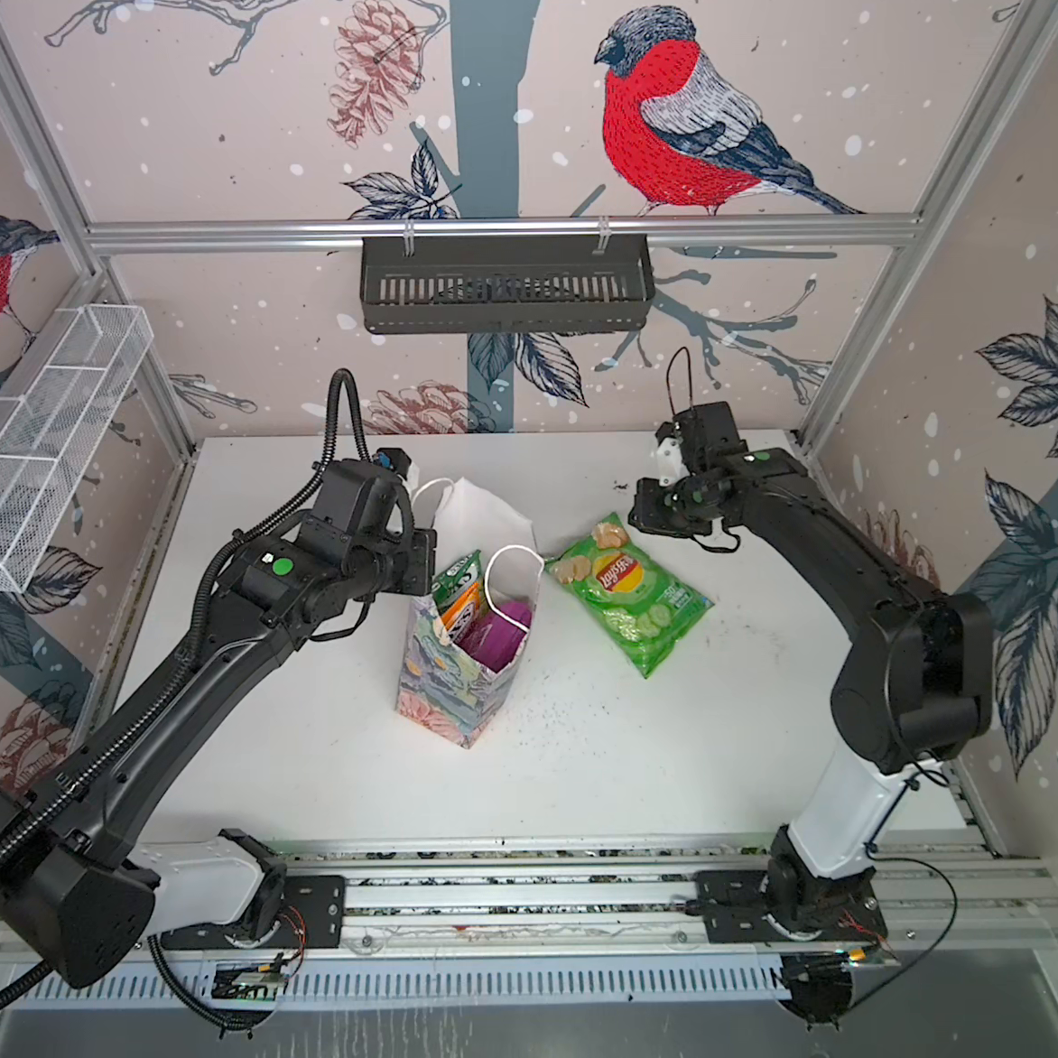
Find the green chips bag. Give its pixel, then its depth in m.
(620, 584), 0.969 m
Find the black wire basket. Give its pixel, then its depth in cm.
(448, 290), 106.7 cm
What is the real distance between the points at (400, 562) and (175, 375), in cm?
74.2
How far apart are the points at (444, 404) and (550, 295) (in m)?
0.284
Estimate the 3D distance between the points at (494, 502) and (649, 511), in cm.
19.6
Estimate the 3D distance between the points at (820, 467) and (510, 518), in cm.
77.2
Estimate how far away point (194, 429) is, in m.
1.258
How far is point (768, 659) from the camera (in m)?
0.952
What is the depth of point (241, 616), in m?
0.481
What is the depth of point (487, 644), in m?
0.806
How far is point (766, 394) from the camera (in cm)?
120.4
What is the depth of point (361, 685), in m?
0.938
